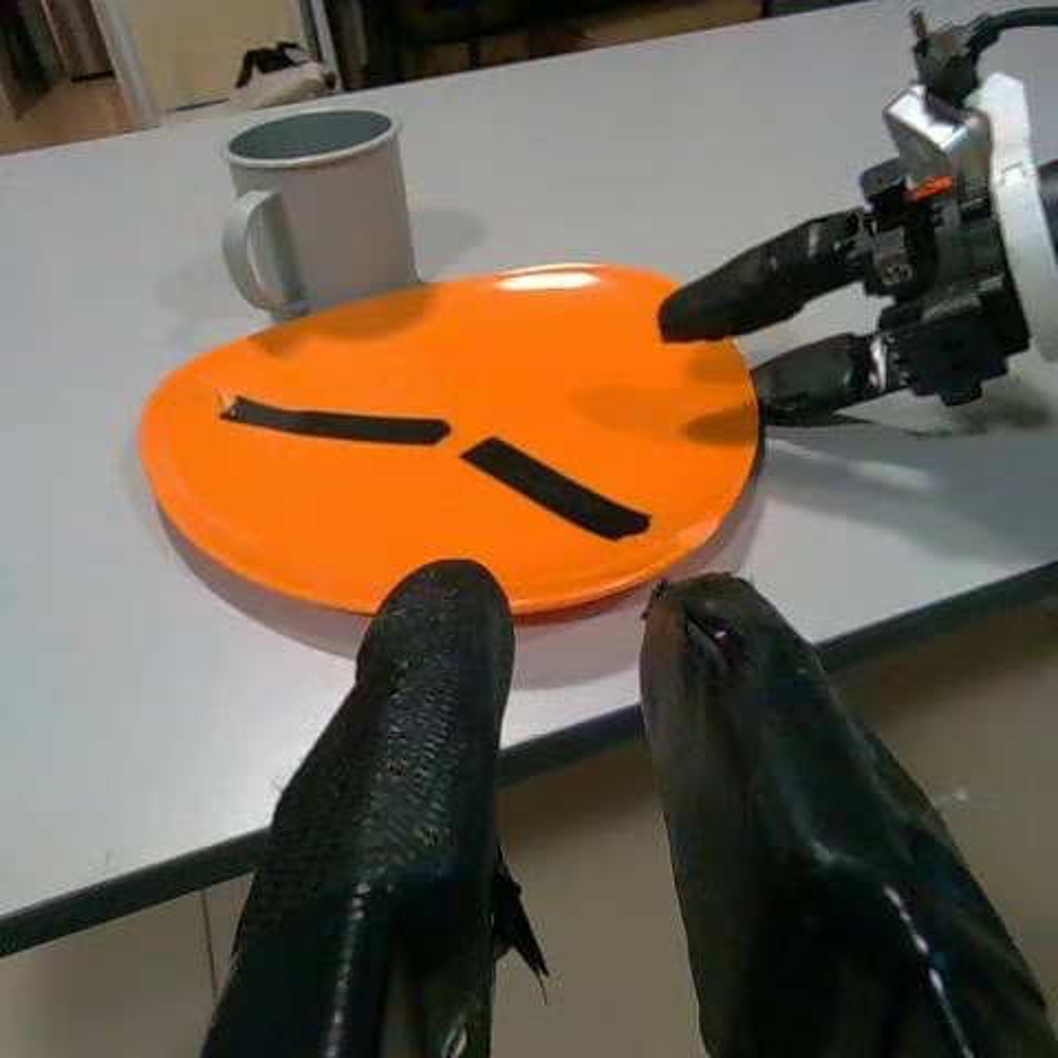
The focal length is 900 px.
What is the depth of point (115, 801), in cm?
24.1
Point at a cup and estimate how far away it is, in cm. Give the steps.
Pixel: (320, 219)
Edge pixels: (226, 223), (403, 201)
Span in pixels = sqrt((403 - 226)**2 + (223 - 201)**2) = 178 px
Physical span ~ 8.0 cm
Depth = focal length * physical span / span in pixels = 900 * 8.0 / 178 = 40.4 cm
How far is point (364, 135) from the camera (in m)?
0.43
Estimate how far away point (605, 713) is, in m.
0.24
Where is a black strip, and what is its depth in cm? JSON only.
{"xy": [497, 457], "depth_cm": 33.7}
